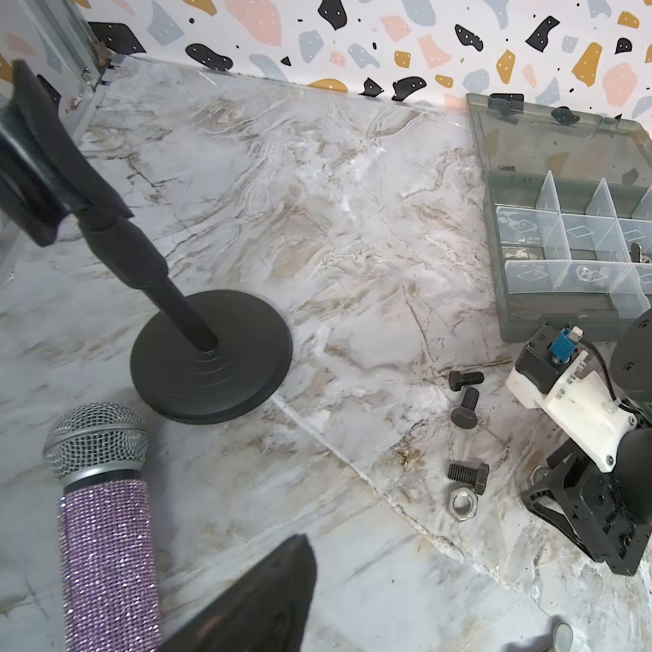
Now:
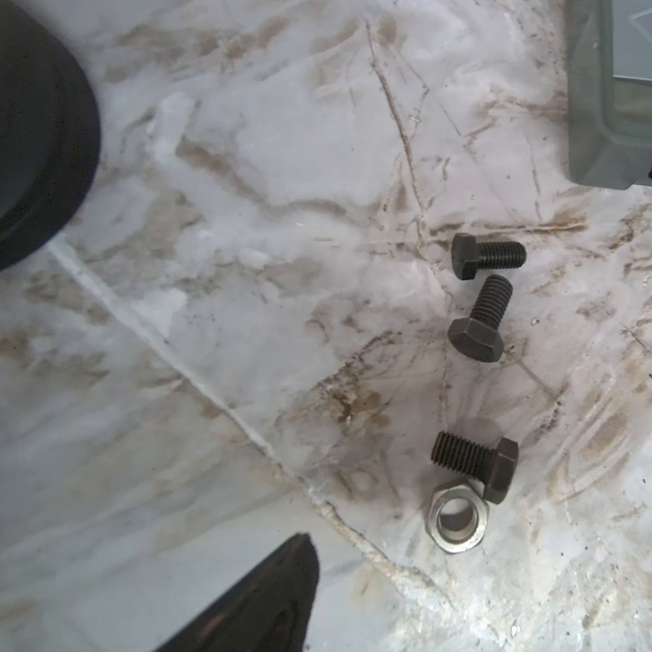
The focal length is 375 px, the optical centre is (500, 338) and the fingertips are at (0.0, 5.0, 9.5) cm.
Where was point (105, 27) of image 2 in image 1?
[294, 303]
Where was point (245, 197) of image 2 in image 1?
[354, 366]
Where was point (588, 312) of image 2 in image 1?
[518, 401]
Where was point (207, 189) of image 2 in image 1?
[337, 364]
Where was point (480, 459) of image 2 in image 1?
[471, 474]
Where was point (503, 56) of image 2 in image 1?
[465, 290]
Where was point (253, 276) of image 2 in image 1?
[359, 400]
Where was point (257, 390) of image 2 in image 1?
[363, 453]
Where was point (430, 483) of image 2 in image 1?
[447, 491]
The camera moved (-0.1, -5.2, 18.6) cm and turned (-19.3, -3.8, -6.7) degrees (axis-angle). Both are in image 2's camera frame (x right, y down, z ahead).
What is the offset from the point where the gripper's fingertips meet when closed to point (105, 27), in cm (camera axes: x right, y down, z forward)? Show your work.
Same point in image 1: (294, 303)
Lens distortion: small
Without the rotation = (294, 303) rotated by (19.3, 3.8, 6.7) degrees = (319, 145)
Shift in x = 319 − 105 = 214 px
Pixels from centre = 319 − 500 = -181 px
Depth = (focal length × move right − pixels from centre × move ahead) / shift = (375 × (-0.1) − (-181) × 18.6) / 214 = (-37.5 − (-3366.6)) / 214 = 3329.1 / 214 = 15.6 cm
Right of the camera ≈ -16.4 cm
Down from the camera ≈ -12.2 cm
Offset = (right, down, depth) − fingertips = (-16.4, -12.2, 15.6) − (0.0, 5.0, 9.5) = (-16.4, -17.2, 6.1) cm
If I closed now, would that point be between the fingertips? no
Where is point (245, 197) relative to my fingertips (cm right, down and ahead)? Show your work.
Same point in image 1: (354, 366)
Lens distortion: small
Without the rotation = (354, 366) rotated by (19.3, 3.8, 6.7) degrees = (382, 222)
Shift in x = 382 − 245 = 137 px
Pixels from centre = 382 − 500 = -118 px
Depth = (focal length × move right − pixels from centre × move ahead) / shift = (375 × (-0.1) − (-118) × 18.6) / 137 = (-37.5 − (-2194.8)) / 137 = 2157.3 / 137 = 15.7 cm
Right of the camera ≈ -10.7 cm
Down from the camera ≈ -5.5 cm
Offset = (right, down, depth) − fingertips = (-10.7, -5.5, 15.7) − (0.0, 5.0, 9.5) = (-10.7, -10.5, 6.2) cm
If I closed now, would that point be between the fingertips? no
